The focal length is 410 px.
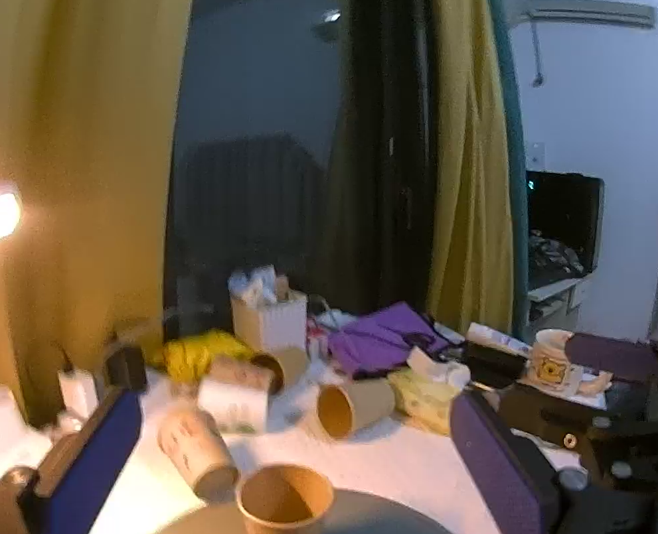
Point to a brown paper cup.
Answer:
(284, 517)

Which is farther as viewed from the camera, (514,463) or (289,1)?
(289,1)

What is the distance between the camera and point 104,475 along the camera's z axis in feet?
0.27

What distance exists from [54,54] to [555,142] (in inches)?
86.32

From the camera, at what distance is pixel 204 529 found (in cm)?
31.0

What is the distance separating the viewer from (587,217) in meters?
1.62

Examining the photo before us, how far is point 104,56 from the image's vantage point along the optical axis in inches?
14.95

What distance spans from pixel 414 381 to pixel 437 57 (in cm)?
104.0

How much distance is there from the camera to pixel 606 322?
1791 millimetres

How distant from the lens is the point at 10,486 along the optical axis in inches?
2.27

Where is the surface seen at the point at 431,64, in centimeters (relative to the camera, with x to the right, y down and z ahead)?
(34.0, -65.3, 117.1)

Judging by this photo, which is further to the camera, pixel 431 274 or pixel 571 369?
pixel 431 274

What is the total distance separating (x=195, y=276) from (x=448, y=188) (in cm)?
79.7

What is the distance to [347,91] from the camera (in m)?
1.25

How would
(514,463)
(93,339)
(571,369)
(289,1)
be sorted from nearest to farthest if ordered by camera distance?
1. (514,463)
2. (93,339)
3. (571,369)
4. (289,1)

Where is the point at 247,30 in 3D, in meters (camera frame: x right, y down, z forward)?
(-0.180, -0.561, 0.834)

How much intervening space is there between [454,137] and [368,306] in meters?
0.61

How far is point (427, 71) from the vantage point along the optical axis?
1.18 m
